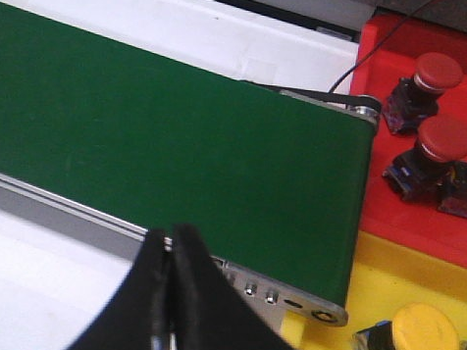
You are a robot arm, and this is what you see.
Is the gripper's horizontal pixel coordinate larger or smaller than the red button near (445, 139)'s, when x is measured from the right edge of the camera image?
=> Larger
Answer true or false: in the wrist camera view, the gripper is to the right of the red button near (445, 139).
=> False
